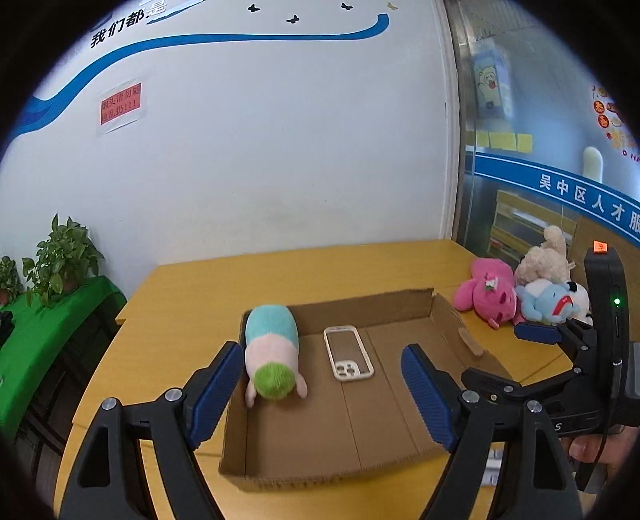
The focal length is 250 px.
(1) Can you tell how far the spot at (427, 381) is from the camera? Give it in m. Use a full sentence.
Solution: Judging by eye, the spot at (427, 381) is 0.087 metres from the camera.
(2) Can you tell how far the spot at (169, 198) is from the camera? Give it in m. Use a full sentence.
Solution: Judging by eye, the spot at (169, 198) is 0.751 metres from the camera.
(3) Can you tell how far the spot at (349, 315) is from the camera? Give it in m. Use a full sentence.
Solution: Judging by eye, the spot at (349, 315) is 0.510 metres from the camera.
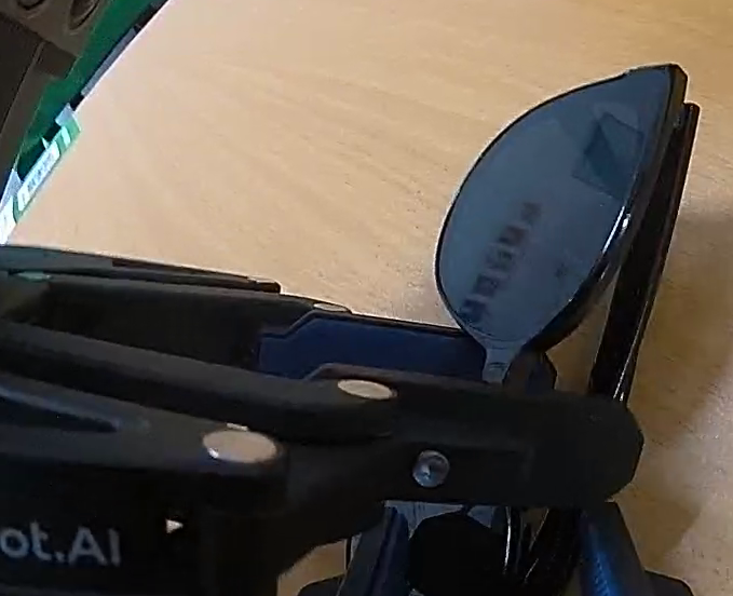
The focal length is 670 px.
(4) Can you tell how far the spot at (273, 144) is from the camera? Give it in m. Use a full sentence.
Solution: Judging by eye, the spot at (273, 144) is 0.305 metres from the camera.
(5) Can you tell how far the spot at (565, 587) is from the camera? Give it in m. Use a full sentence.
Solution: Judging by eye, the spot at (565, 587) is 0.116 metres from the camera.
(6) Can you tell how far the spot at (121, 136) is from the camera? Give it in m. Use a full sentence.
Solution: Judging by eye, the spot at (121, 136) is 0.481 metres from the camera.
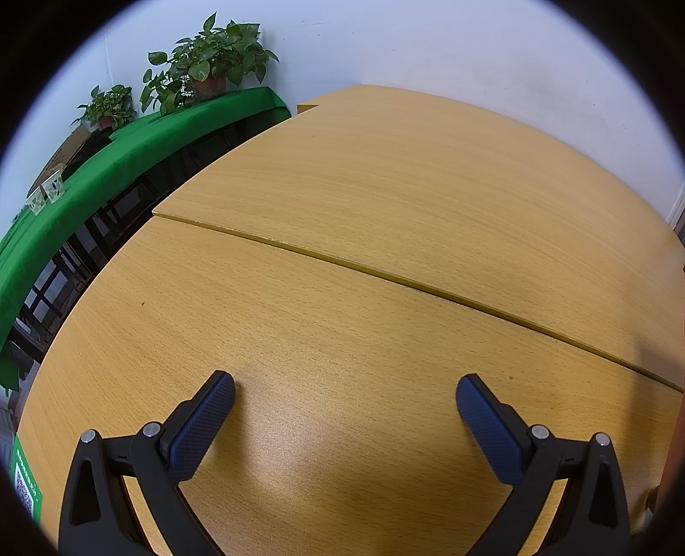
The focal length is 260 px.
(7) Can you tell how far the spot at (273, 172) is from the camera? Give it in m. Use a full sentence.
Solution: Judging by eye, the spot at (273, 172) is 0.233 metres from the camera.
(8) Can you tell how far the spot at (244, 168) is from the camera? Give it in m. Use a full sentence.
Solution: Judging by eye, the spot at (244, 168) is 0.244 metres from the camera.
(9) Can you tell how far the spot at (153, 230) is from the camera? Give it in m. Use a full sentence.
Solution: Judging by eye, the spot at (153, 230) is 0.193 metres from the camera.
